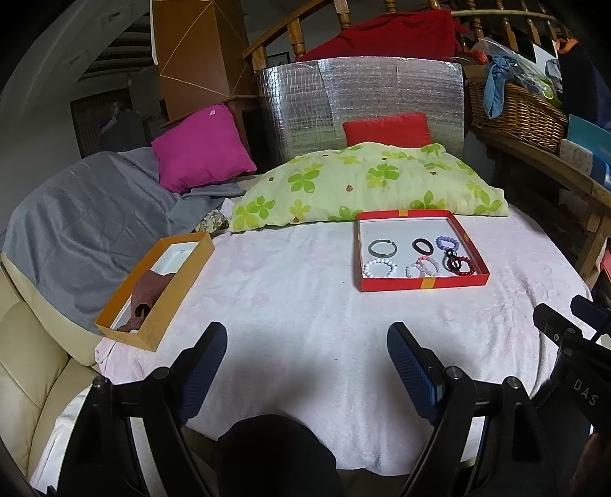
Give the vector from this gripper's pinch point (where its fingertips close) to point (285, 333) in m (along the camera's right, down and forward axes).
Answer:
(-0.034, 0.085, 0.256)

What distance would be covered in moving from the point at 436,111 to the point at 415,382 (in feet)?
4.076

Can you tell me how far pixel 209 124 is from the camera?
0.786m

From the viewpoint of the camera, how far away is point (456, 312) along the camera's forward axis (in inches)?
13.56

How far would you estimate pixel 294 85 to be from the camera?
91.5cm

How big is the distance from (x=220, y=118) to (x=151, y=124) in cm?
378.3

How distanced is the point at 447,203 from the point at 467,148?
27.32 inches

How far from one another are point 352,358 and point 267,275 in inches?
10.59

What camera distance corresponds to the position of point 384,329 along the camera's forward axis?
35.7 cm

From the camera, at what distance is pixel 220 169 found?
823 millimetres

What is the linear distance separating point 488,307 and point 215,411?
50.0 centimetres

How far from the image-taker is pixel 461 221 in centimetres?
56.1

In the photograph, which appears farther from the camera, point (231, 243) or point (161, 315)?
point (231, 243)

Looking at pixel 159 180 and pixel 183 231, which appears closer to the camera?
pixel 183 231

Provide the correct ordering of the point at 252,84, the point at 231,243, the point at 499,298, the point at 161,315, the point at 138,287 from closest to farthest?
the point at 499,298 → the point at 161,315 → the point at 138,287 → the point at 231,243 → the point at 252,84

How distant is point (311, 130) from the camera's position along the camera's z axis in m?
1.067

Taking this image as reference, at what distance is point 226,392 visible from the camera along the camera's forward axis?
31.3 centimetres

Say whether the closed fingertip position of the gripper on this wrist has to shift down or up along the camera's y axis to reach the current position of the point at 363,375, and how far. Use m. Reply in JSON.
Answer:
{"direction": "down", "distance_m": 0.129}

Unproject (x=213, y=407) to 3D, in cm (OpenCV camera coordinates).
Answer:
(-14.2, 22.5, 29.3)

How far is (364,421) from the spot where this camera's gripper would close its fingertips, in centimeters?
23.1

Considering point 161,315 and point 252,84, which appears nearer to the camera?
point 161,315

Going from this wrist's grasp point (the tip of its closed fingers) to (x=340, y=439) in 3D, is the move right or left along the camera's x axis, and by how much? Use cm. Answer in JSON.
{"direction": "right", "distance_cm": 4.7}

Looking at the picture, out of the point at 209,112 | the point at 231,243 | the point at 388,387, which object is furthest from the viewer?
the point at 209,112

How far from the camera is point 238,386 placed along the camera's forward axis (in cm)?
32.0

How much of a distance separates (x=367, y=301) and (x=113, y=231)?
2.392ft

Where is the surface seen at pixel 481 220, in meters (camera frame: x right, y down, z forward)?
(0.531, -0.126, 0.552)

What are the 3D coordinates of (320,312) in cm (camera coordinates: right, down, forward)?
(2.8, 8.8, 40.9)
